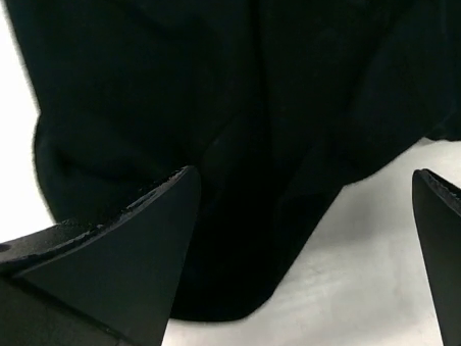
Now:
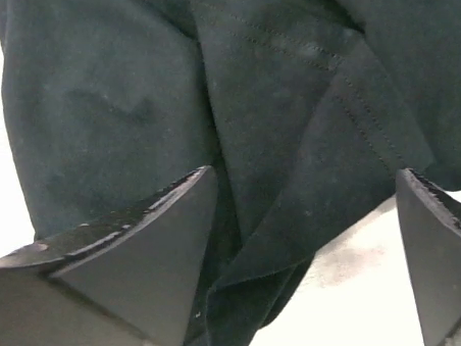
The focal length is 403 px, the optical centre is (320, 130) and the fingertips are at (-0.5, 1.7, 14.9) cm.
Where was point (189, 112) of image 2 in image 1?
[235, 37]
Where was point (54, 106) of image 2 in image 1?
[75, 8]
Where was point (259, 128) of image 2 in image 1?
[303, 62]
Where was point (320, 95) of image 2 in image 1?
[372, 46]
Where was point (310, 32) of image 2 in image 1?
out of view
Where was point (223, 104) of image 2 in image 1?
[273, 35]
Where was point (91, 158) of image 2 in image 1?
[122, 70]
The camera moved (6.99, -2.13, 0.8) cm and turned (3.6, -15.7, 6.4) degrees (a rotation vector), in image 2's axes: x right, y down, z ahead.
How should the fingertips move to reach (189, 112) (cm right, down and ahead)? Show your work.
Match in image 1: (235, 37)
Lens distortion: small
With the camera's turn undone = (235, 37) rotated by (-3.6, 15.7, -6.4) degrees = (339, 69)
Disparity in x = 339 − 189 = 150 px
Pixels from centre = 339 − 320 = 19 px
Depth = (focal length × move right − pixels from centre × move ahead) / disparity = (403 × 6.99 − 19 × 0.8) / 150 = (2816.97 − 15.2) / 150 = 2801.77 / 150 = 18.7 cm
Right of the camera = (x − centre x) × depth / focal length = (189 − 320) × 18.7 / 403 = -6.1 cm
Down from the camera = (y − centre y) × depth / focal length = (112 − 130) × 18.7 / 403 = -0.8 cm
From the fingertips = (right, down, depth) − fingertips = (-6.1, -0.8, 18.7) − (-0.5, 1.7, 14.9) = (-5.6, -2.5, 3.8) cm
Between the fingers? no
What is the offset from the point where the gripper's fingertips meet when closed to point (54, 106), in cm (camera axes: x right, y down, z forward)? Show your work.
Match in image 1: (75, 8)
Lens distortion: small
With the camera's turn undone = (75, 8) rotated by (-3.6, 15.7, -6.4) degrees = (201, 66)
Disparity in x = 201 − 54 = 147 px
Pixels from centre = 201 − 320 = -119 px
Depth = (focal length × move right − pixels from centre × move ahead) / disparity = (403 × 6.99 − (-119) × 0.8) / 147 = (2816.97 − (-95.2)) / 147 = 2912.17 / 147 = 19.8 cm
Right of the camera ≈ -13.2 cm
Down from the camera ≈ -1.2 cm
From the fingertips = (right, down, depth) − fingertips = (-13.2, -1.2, 19.8) − (-0.5, 1.7, 14.9) = (-12.7, -2.9, 4.9) cm
Between the fingers? no
